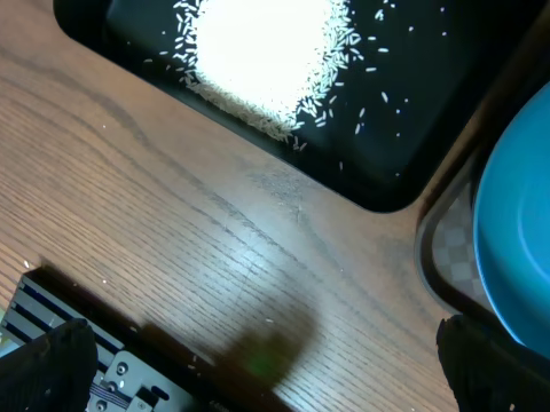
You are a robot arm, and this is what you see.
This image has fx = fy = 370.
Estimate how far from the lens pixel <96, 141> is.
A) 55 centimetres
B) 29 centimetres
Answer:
B)
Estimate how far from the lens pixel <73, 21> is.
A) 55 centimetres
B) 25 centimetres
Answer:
B)
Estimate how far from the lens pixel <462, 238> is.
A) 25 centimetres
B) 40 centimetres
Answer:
A)
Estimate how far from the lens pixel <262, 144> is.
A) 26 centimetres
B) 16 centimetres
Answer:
A)
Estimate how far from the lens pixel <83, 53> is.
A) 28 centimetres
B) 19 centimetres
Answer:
A)
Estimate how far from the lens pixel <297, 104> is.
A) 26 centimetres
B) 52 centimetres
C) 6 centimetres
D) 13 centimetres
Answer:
A)
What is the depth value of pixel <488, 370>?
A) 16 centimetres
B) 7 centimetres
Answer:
B)
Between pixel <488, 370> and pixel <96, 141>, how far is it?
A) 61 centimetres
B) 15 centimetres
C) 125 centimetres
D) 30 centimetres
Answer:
D)
